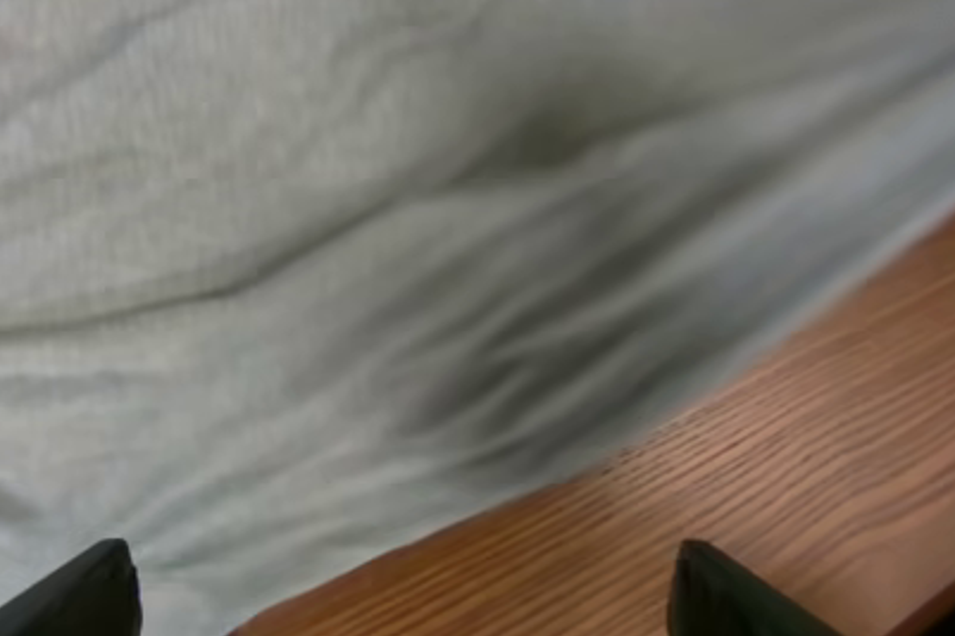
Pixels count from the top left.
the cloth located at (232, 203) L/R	left
